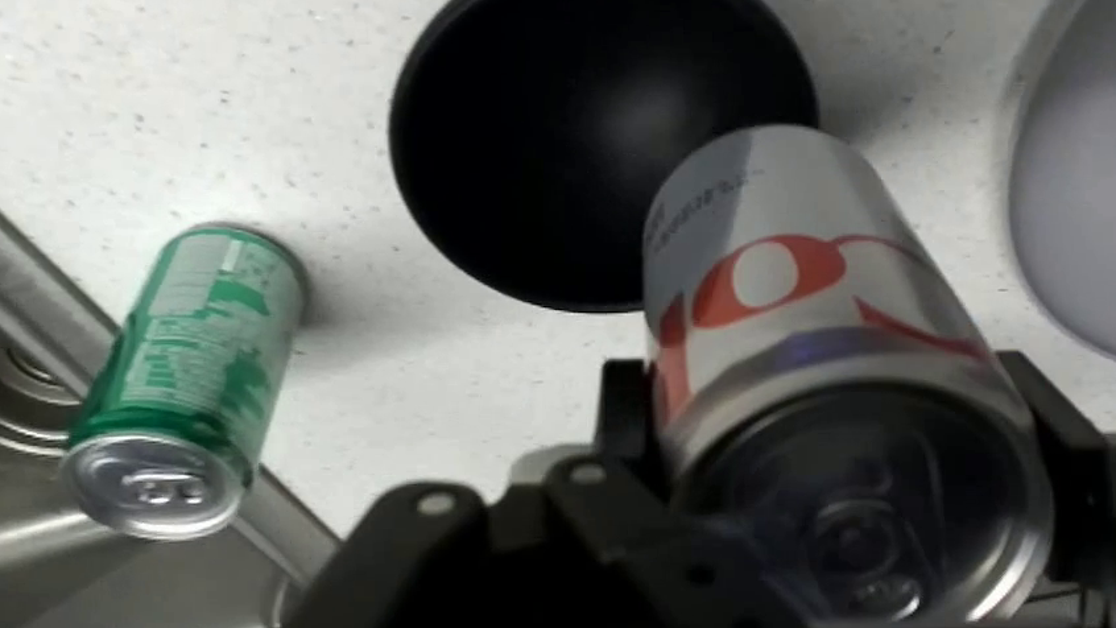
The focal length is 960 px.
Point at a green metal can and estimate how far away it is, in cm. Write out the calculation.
Position in the image: (201, 350)
Edge pixels: (124, 533), (266, 236)
Apparent size = √((266 − 124)² + (533 − 236)²) = 329 px
True size ≈ 11.4 cm
Distance = focal length × true size / apparent size = 960 × 11.4 / 329 = 33.3 cm
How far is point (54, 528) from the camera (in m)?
0.684
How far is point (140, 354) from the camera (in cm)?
30.9
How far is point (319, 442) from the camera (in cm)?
45.6
